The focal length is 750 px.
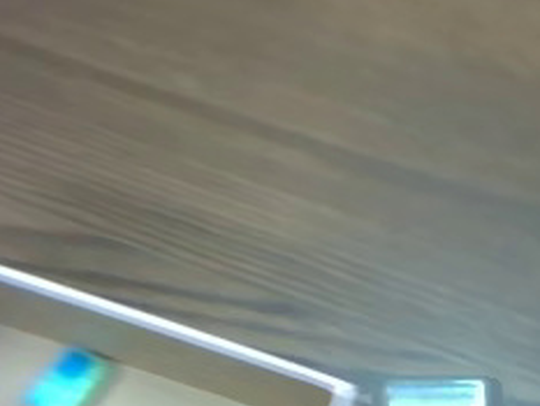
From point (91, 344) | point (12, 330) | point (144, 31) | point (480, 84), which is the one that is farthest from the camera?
point (144, 31)

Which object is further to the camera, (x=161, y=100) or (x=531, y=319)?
(x=161, y=100)

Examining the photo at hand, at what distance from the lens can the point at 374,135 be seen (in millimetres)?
420

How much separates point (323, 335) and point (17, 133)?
0.657 ft

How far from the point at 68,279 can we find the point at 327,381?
184 mm

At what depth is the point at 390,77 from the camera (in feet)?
1.44

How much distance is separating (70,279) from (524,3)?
1.011 ft

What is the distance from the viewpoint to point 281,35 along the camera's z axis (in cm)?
45.8

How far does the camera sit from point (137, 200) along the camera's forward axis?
1.364ft

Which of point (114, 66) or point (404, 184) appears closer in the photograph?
point (404, 184)

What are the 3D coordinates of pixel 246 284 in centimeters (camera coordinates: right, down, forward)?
(-1.0, 4.1, 38.8)

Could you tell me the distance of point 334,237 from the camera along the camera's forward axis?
395 millimetres

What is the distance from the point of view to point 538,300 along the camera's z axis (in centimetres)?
36.7

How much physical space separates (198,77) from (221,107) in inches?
0.98

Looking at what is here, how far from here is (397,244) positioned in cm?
39.0

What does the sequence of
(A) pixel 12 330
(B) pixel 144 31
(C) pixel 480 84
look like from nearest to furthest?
(A) pixel 12 330 < (C) pixel 480 84 < (B) pixel 144 31

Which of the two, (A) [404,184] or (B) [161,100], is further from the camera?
(B) [161,100]

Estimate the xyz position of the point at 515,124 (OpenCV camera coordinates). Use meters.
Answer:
(0.141, -0.046, 0.416)

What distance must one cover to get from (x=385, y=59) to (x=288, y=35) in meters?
0.06

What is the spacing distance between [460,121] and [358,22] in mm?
92

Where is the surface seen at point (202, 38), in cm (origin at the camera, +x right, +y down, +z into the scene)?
(-3.7, -9.7, 46.2)

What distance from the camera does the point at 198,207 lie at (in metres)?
0.41

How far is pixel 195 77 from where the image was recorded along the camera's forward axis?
0.45 metres
